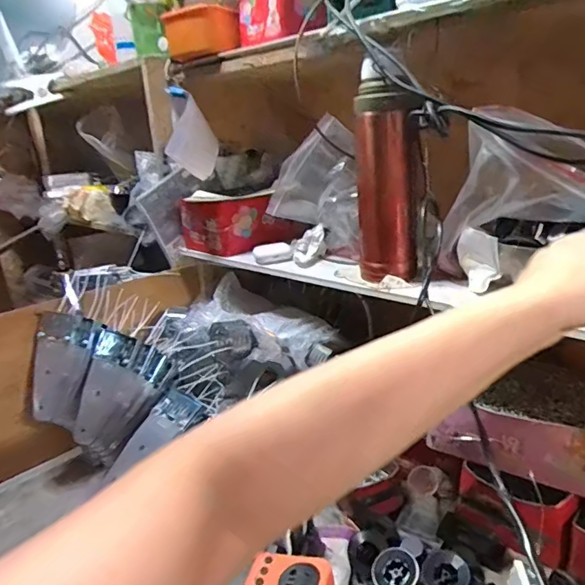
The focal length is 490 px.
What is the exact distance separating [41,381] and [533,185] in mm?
682

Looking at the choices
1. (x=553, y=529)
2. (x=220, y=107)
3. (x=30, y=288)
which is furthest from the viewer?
(x=30, y=288)

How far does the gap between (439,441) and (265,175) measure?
22.23 inches

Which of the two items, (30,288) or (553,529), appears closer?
(553,529)

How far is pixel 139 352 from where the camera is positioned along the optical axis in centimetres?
69.2

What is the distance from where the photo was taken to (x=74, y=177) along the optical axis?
46.37 inches

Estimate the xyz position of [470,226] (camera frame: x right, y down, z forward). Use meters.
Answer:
(0.197, -0.072, 0.529)

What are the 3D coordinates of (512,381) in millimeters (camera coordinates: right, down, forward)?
(291, 118, 628)

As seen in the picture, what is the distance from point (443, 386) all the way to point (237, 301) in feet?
2.048

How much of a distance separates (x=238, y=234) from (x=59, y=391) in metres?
0.352

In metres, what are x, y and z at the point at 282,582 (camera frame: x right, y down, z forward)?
(-0.009, 0.287, 0.478)

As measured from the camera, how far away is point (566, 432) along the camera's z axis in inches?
19.98

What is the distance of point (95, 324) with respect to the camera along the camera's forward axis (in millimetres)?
718

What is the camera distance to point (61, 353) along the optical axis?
0.710m

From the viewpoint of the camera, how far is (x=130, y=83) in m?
1.046

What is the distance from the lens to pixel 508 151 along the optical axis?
1.487 feet

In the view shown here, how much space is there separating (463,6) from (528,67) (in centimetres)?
29.7

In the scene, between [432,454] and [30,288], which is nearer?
[432,454]

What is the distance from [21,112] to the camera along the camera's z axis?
112.0 cm

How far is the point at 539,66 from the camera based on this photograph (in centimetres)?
68.4

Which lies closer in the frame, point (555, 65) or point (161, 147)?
point (555, 65)

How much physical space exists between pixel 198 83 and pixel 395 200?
480mm

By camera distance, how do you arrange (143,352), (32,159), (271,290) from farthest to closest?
(32,159) → (271,290) → (143,352)
